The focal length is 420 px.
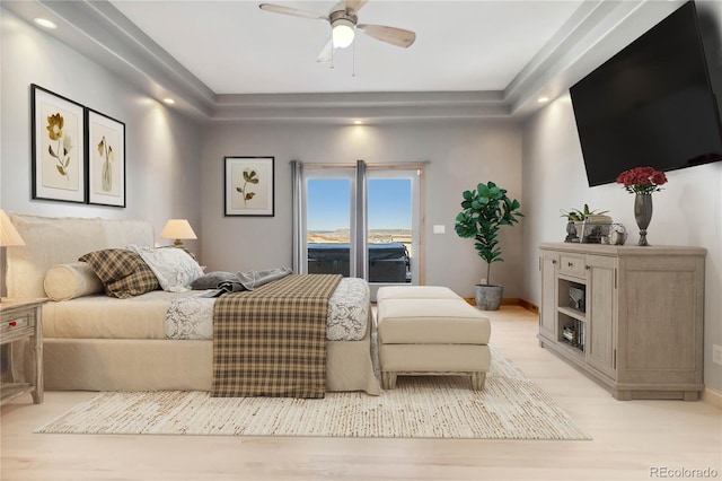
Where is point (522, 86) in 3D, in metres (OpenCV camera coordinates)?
(1.89, -1.80, 4.95)

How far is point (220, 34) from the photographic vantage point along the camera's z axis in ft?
12.7

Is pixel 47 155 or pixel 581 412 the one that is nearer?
pixel 581 412

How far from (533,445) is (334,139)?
16.1 ft

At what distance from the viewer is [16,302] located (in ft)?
8.01

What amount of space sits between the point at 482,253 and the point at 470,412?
138 inches

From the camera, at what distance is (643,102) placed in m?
3.05

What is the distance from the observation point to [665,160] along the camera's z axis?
114 inches

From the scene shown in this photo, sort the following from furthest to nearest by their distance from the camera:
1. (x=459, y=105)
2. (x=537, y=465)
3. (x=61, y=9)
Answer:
(x=459, y=105), (x=61, y=9), (x=537, y=465)

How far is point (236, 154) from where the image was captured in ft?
20.2

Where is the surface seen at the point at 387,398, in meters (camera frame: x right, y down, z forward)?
(0.17, 0.99, 2.67)

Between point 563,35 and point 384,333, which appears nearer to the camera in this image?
point 384,333

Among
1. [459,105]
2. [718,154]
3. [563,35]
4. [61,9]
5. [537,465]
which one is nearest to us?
[537,465]

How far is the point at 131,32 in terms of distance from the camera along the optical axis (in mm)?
3686

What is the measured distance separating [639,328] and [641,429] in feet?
2.10

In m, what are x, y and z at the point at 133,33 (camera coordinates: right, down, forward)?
(-2.00, -1.82, 3.72)

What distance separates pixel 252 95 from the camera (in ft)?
18.5

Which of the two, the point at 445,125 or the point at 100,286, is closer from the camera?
the point at 100,286

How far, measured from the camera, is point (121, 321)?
2.78 meters

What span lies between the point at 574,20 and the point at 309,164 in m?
3.71

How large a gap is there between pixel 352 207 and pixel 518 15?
339cm

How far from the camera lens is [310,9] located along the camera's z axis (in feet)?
11.6

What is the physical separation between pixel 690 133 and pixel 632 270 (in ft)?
3.05
